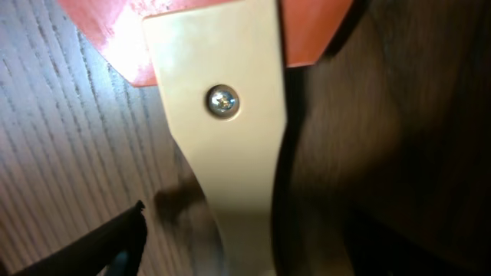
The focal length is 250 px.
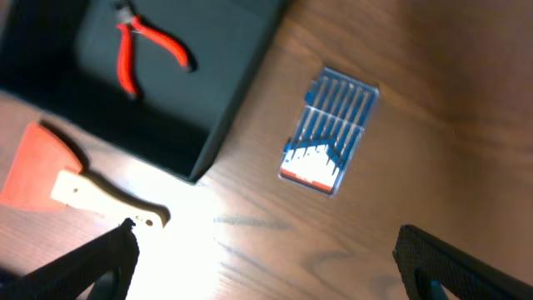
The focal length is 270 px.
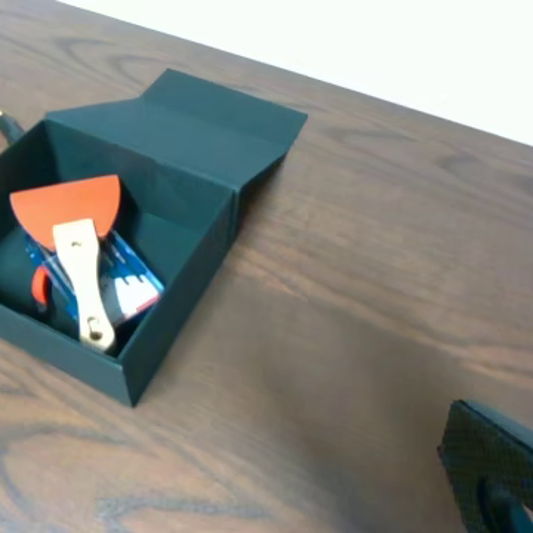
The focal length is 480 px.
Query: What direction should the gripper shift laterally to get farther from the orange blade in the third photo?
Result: right
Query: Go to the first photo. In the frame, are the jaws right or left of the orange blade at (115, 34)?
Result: right
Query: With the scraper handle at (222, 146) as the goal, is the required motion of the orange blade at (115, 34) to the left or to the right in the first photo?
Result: right
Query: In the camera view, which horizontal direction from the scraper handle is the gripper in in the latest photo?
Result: right
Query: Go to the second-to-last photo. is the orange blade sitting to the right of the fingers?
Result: no
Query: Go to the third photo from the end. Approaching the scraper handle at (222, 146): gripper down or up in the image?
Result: up
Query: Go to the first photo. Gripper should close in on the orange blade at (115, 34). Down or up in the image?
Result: up
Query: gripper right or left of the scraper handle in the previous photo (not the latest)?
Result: right
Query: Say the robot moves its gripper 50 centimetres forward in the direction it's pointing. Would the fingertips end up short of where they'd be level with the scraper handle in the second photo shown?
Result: no
